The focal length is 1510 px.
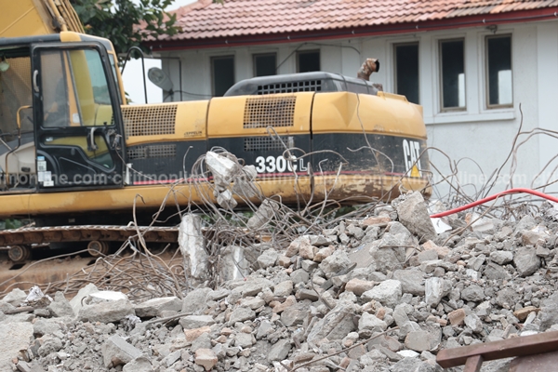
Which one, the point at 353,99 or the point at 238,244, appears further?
the point at 353,99

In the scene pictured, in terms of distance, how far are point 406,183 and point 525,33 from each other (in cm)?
1134

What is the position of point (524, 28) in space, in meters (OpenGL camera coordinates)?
(4.30, 2.77, -26.54)

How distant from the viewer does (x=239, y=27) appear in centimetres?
2912

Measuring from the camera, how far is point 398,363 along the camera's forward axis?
24.0 ft

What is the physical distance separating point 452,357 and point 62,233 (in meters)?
10.1

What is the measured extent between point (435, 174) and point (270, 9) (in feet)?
20.0

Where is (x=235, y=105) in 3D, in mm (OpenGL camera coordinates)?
(-449, 835, -15684)

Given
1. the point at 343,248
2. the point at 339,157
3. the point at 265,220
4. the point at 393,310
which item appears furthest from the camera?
the point at 339,157

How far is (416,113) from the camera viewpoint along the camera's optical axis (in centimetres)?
1699

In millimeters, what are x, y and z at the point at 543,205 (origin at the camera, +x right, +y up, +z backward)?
(2119, -153, -12101)

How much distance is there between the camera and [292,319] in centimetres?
877

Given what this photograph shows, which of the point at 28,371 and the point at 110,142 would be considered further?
the point at 110,142

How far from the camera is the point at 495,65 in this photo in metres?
27.3

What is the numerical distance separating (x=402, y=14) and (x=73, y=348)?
18944 mm

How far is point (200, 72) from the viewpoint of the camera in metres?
30.4

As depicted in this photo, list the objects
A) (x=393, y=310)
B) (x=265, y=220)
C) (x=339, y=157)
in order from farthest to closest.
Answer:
(x=339, y=157), (x=265, y=220), (x=393, y=310)

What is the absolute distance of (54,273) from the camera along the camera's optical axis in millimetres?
16453

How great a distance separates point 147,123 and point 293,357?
8265mm

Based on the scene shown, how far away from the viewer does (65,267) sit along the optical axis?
54.3 feet

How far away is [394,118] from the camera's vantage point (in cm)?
1598

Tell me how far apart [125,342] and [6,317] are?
7.14 feet

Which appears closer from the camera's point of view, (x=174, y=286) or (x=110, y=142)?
(x=174, y=286)
